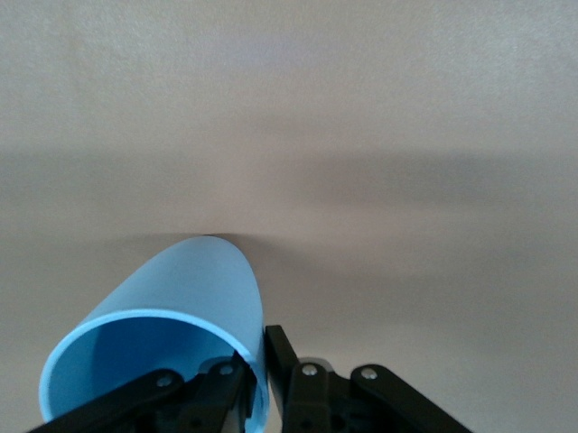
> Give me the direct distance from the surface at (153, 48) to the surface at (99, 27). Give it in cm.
2.9 centimeters
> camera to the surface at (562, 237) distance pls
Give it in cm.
21.9 centimeters
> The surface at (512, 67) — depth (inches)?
7.4 inches
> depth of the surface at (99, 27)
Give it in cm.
18.1 centimeters
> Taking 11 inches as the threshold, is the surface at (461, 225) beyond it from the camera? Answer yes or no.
no
